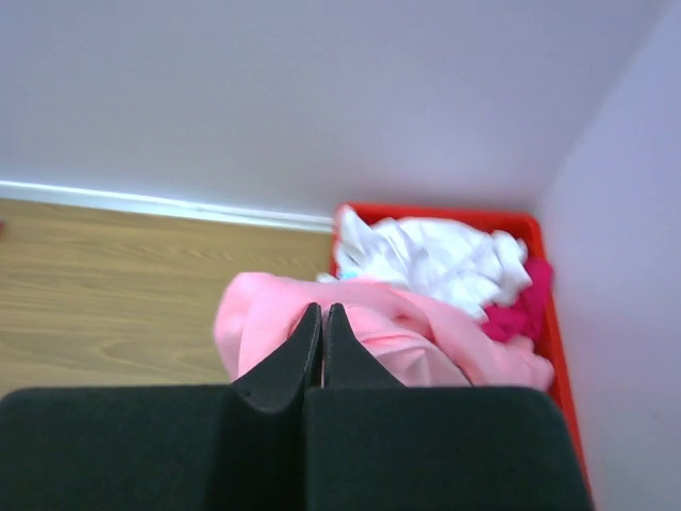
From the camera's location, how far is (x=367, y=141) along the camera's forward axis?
543mm

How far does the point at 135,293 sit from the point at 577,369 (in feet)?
1.98

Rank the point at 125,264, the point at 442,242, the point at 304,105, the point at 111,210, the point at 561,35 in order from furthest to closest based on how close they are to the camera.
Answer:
the point at 111,210, the point at 125,264, the point at 442,242, the point at 304,105, the point at 561,35

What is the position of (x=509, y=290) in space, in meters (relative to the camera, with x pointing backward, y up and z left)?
(-0.553, -0.043, -0.220)

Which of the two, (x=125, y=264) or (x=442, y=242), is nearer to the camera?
(x=442, y=242)

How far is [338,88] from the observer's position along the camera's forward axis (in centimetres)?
48.3

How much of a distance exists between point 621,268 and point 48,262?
2.559ft

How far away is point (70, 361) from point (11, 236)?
267 mm

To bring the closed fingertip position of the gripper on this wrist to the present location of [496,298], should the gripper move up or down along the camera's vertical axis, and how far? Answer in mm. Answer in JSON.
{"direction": "down", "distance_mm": 33}

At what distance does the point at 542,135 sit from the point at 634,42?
126 millimetres

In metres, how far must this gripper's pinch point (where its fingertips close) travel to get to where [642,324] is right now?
0.35

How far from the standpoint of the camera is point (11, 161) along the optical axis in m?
0.69

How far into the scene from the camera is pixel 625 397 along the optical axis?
386mm

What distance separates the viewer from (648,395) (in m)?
0.35

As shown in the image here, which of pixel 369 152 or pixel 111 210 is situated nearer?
pixel 369 152

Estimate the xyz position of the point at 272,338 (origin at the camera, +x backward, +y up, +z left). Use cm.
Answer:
(-15.5, -3.0, 2.6)

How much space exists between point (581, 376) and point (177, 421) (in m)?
0.53

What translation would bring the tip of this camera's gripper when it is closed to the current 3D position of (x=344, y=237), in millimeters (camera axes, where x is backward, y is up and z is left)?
(-335, 42, -7)

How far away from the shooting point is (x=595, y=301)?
17.57 inches

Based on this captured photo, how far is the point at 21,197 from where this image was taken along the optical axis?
0.72 meters

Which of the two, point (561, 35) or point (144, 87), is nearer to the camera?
point (561, 35)

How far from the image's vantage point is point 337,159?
1.899 feet

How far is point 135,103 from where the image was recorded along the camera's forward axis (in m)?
0.54

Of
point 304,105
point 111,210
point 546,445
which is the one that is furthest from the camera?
point 111,210

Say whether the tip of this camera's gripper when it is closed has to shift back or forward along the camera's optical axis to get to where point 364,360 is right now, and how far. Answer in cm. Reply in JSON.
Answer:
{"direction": "back", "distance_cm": 5.6}

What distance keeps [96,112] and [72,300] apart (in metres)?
0.28

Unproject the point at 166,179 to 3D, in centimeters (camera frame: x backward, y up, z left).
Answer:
(-66.8, 12.6, 28.4)
